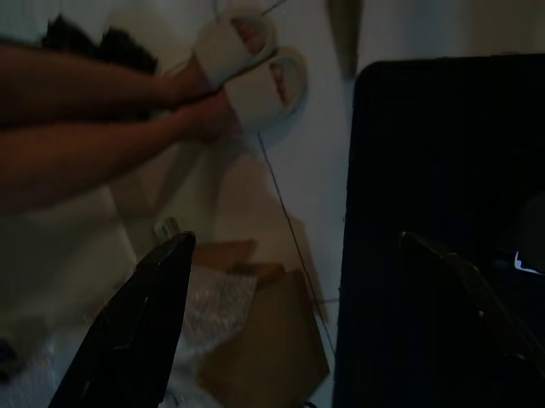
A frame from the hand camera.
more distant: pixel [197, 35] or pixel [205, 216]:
pixel [205, 216]
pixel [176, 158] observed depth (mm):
789
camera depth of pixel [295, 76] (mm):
587
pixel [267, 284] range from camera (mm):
583
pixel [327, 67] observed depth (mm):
582
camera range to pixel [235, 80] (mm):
590
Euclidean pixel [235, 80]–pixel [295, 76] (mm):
103
